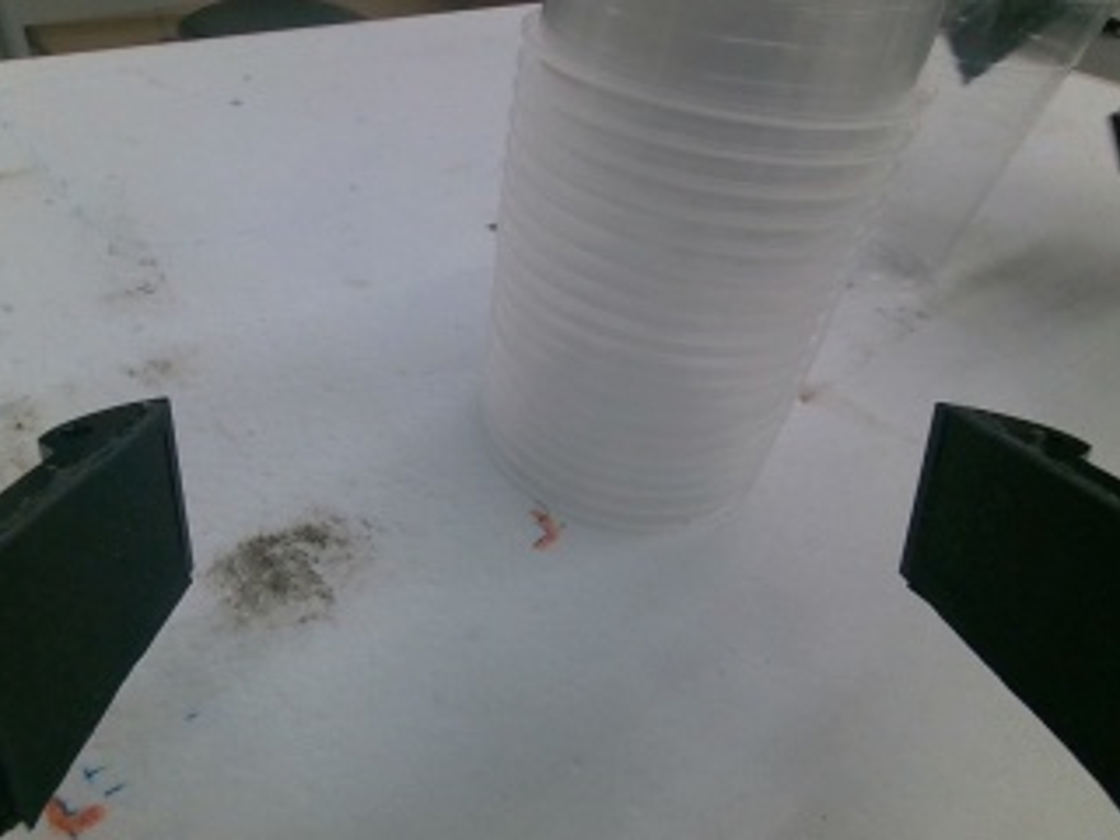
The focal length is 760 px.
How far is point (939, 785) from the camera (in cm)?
13.0
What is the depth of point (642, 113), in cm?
11.9
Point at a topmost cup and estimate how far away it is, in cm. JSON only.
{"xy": [803, 61], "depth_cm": 11.1}
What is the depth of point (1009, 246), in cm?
29.4
